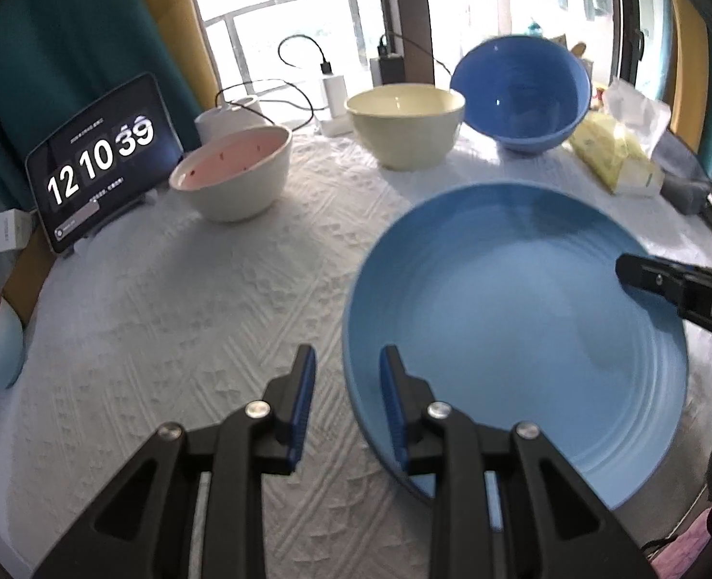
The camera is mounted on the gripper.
<question>Which is nearer to the camera, would you say: point [333, 192] or point [347, 241]?</question>
<answer>Point [347, 241].</answer>
<question>If you stretched a string from point [166, 420] straight to point [333, 192], how long would it be?</question>
<answer>233mm.</answer>
<question>Point [307, 120] from point [137, 179], distance?</question>
<answer>262mm.</answer>
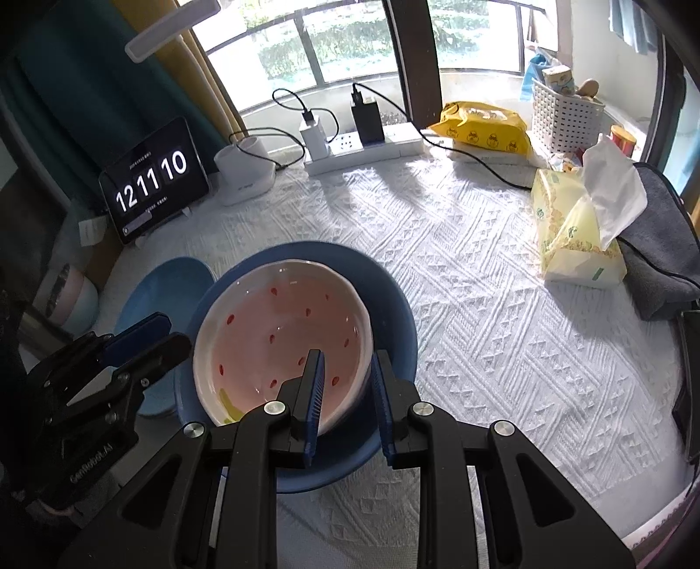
<question>Which is nearer to the camera, would you say: point [124, 212] or point [362, 459]?</question>
<answer>Point [362, 459].</answer>
<question>If you stretched a string from point [131, 380] straight to point [408, 113], how long would it be?</question>
<answer>607mm.</answer>
<question>Point [315, 433] from point [321, 62], distance?</question>
<answer>2065mm.</answer>
